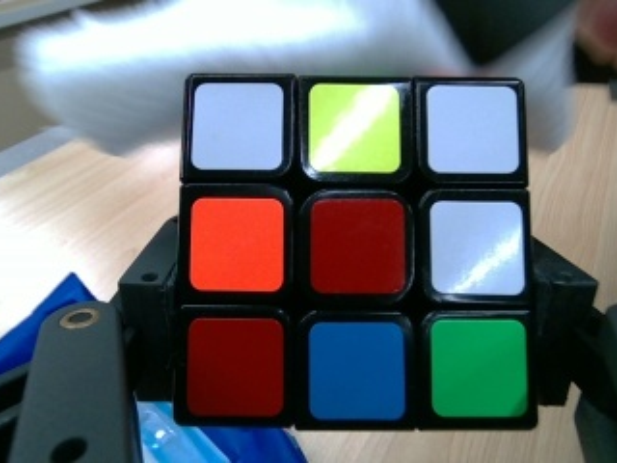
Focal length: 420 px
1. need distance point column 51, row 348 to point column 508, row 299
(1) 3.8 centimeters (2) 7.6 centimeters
(2)
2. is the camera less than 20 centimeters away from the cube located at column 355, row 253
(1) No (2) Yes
(2)
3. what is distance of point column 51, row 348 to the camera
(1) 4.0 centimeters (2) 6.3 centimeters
(2)
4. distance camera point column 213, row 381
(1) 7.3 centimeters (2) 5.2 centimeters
(1)
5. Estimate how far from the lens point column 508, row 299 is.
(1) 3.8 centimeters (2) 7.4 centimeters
(2)
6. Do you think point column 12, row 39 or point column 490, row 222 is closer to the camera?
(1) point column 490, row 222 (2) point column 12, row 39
(1)
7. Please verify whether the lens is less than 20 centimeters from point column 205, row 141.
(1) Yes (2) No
(1)
